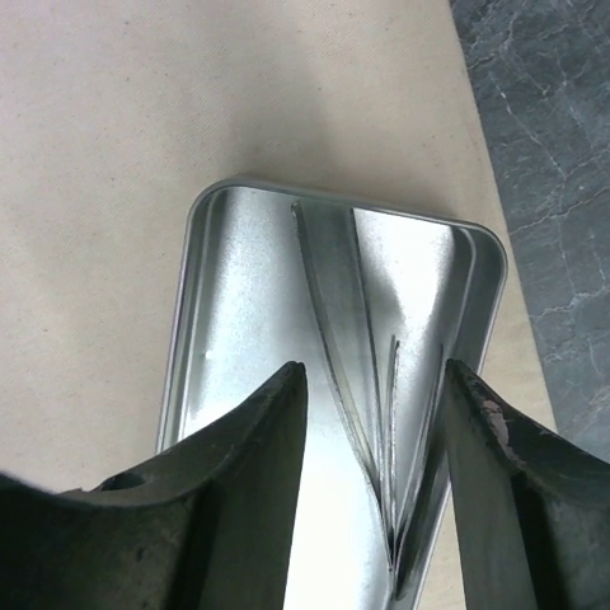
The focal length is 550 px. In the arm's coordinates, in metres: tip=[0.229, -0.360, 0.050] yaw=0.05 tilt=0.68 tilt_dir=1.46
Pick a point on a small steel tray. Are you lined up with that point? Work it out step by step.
Small steel tray: pixel (242, 281)
Where the gripper would land if lowered vertically: (361, 341)
Offset right in the image ≈ -0.037 m
Offset up in the image ≈ 0.022 m
Image right, in the arm's axes = (cos(yaw), sin(yaw)) = (cos(0.05), sin(0.05)) = (0.999, 0.050)
Image up, in the arm's axes = (-sin(yaw), cos(yaw)) = (-0.050, 0.999)
Move = offset right × image right + offset up × image up = -0.037 × (0.999, 0.050) + 0.022 × (-0.050, 0.999) = (-0.038, 0.020) m
New position = tip + move = (0.229, -0.360) + (-0.038, 0.020) = (0.191, -0.340) m
Length of the move = √((-0.038)² + 0.020²) = 0.043 m
Lined up (within 0.02 m)? 0.043 ≥ 0.02, so no
